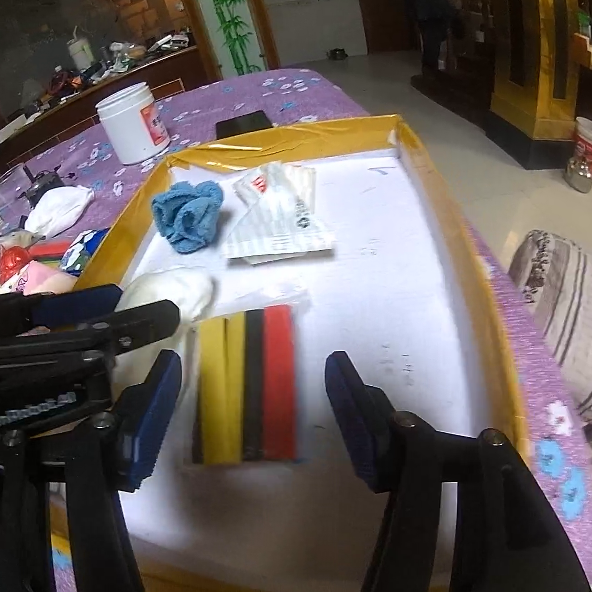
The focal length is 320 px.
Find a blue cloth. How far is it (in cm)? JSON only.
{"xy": [190, 215], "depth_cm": 22.0}
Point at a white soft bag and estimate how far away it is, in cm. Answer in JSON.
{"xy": [179, 293], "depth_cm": 18.7}
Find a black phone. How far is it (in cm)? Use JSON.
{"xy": [245, 123], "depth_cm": 42.5}
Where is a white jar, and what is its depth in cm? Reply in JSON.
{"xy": [135, 123], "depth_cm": 40.4}
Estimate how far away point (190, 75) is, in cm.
112.2
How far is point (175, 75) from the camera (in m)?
1.106
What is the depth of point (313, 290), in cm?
19.1
